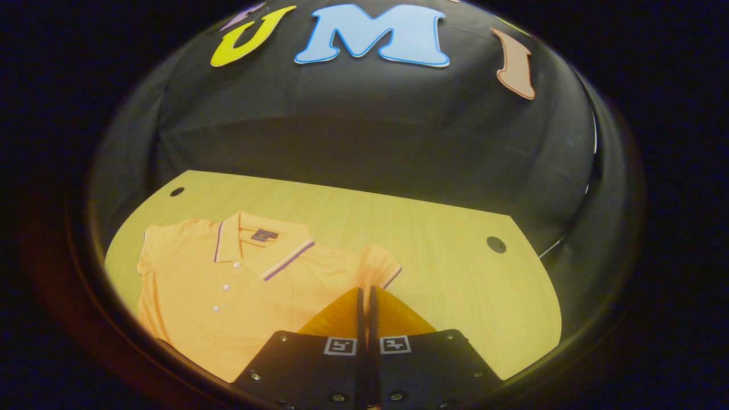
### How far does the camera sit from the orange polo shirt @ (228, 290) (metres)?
about 0.170 metres

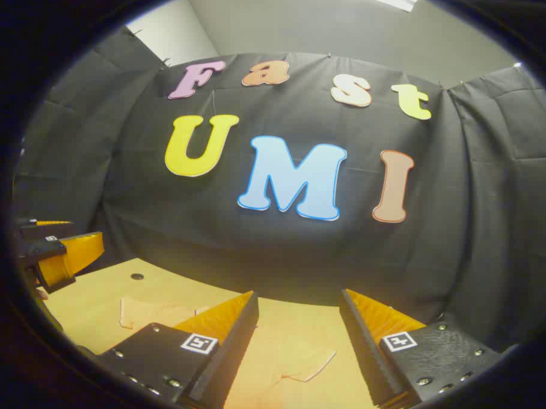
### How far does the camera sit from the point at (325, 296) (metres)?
about 0.611 metres

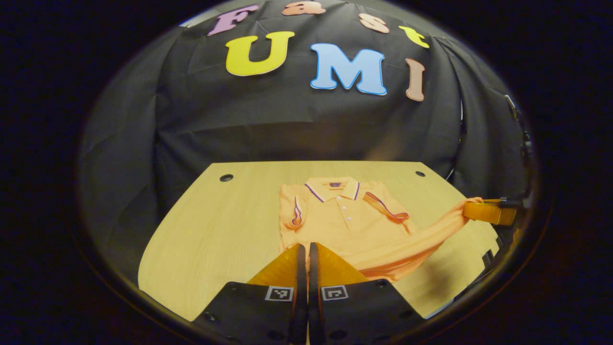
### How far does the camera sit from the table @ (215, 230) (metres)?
about 0.304 metres

